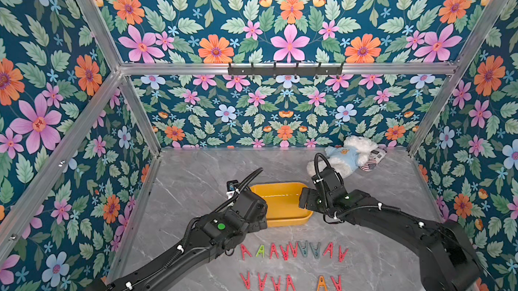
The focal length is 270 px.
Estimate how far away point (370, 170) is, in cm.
112.9
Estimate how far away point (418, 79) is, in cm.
100.1
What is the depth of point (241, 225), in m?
0.59
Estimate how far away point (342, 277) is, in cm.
86.1
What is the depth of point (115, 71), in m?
0.93
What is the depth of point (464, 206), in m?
0.95
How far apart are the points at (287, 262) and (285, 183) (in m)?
0.32
